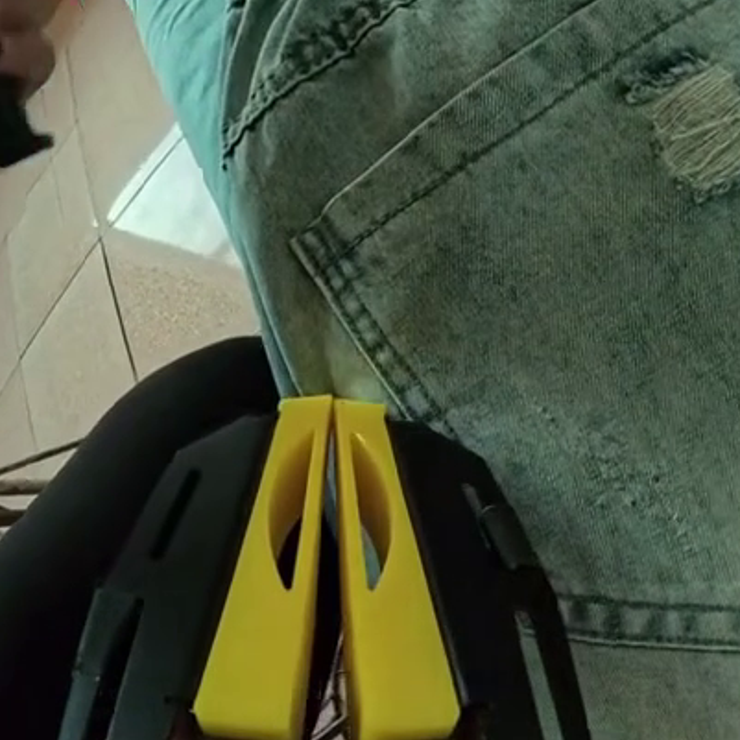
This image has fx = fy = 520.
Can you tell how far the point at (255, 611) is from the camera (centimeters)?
6.8 centimeters
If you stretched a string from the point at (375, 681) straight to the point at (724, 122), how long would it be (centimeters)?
16.9 centimeters
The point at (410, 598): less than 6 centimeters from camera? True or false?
false
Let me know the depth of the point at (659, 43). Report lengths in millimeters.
129 millimeters
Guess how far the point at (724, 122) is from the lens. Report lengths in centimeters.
12.6 centimeters
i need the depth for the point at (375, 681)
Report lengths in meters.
0.061 meters
